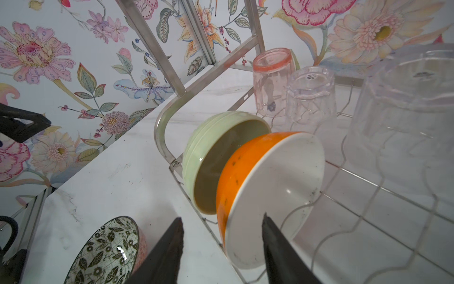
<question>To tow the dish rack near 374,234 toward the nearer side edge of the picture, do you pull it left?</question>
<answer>No</answer>
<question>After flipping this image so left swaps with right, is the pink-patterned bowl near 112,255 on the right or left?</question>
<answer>Right</answer>
